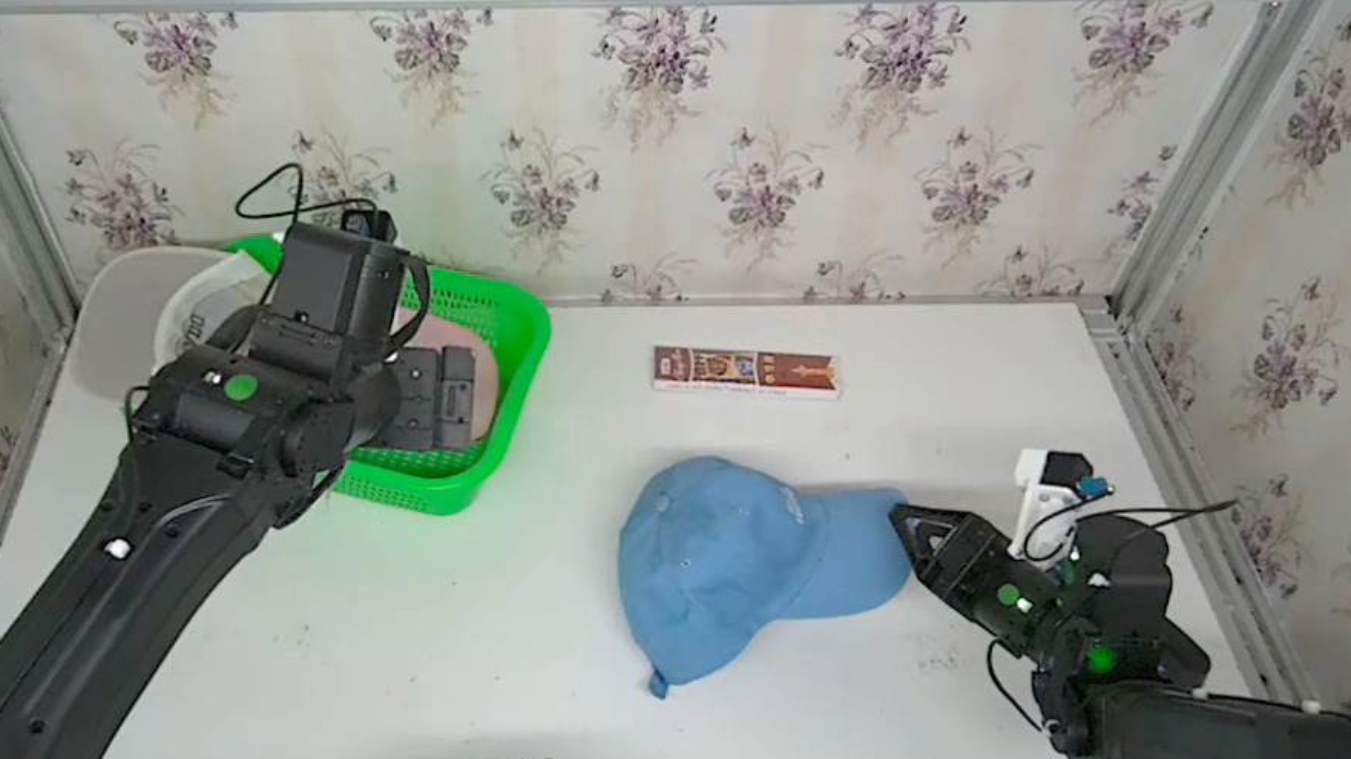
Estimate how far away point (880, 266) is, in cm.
123.8
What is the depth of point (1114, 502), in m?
0.814
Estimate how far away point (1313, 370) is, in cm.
101.6
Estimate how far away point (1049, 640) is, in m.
0.774
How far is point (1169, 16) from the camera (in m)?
1.027
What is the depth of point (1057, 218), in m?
1.201
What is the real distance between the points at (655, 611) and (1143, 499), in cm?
52.4
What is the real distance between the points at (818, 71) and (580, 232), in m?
0.292
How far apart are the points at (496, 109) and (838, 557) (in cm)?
53.5
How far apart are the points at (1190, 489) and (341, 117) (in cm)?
92.3
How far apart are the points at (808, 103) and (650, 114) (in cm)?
15.4
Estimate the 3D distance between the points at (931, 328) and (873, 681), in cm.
46.9
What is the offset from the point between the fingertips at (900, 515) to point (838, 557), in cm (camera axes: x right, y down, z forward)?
-5.2, 3.4, -0.1
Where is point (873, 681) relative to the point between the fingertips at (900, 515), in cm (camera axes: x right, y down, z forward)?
-2.2, 13.6, 0.1
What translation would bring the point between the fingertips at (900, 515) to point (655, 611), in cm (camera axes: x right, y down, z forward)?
-20.2, 7.5, -1.6
